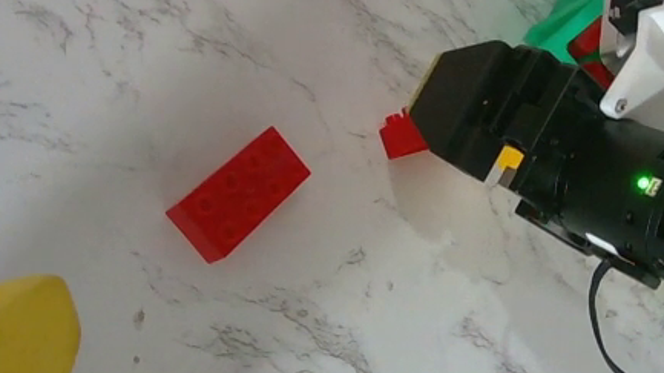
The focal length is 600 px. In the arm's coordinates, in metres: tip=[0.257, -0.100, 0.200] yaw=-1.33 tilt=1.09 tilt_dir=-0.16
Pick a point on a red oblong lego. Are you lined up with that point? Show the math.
Red oblong lego: at (236, 195)
Spot straight below the gripper: (85, 357)
Error right in the image ≈ 0.046 m
Error up in the image ≈ 0.071 m
Image right, in the arm's axes = (cos(yaw), sin(yaw)) = (cos(-1.33), sin(-1.33)) = (0.238, -0.971)
Image up, in the arm's axes = (-sin(yaw), cos(yaw)) = (0.971, 0.238)
Move = error right × image right + error up × image up = 0.046 × (0.238, -0.971) + 0.071 × (0.971, 0.238) = (0.080, -0.028) m
Target = tip + move = (0.257, -0.100) + (0.080, -0.028) = (0.337, -0.128) m
Length of the move = √(0.080² + (-0.028)²) = 0.085 m
Lined up (within 0.02 m)? 0.085 ≥ 0.02, so no
